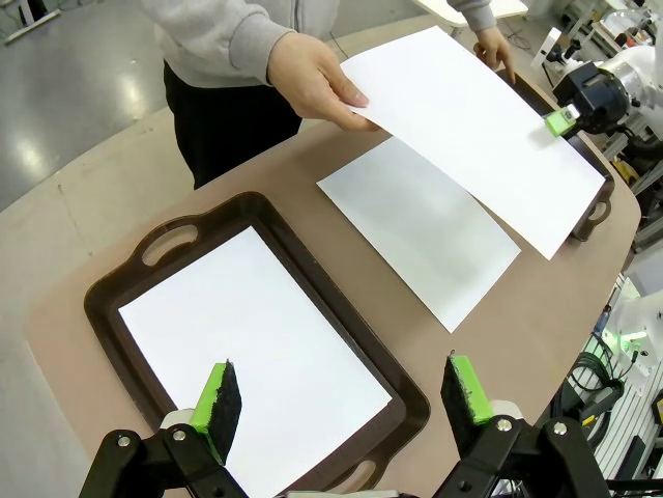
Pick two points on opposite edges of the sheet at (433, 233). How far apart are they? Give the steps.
Physical span ≈ 29.3 cm
Edge pixels: (363, 155), (486, 292)
Span in pixels = √((486 - 363)² + (292 - 155)²) = 184 px
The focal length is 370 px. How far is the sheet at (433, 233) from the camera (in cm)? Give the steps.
Distance from the camera = focal length · physical span / span in pixels = 370 · 29.3 / 184 = 58.9 cm
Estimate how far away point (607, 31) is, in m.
1.32
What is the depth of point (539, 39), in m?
2.82
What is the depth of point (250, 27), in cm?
36.9
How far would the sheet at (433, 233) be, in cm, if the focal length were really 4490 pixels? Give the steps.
Distance from the camera = focal length · physical span / span in pixels = 4490 · 29.3 / 184 = 715.0 cm
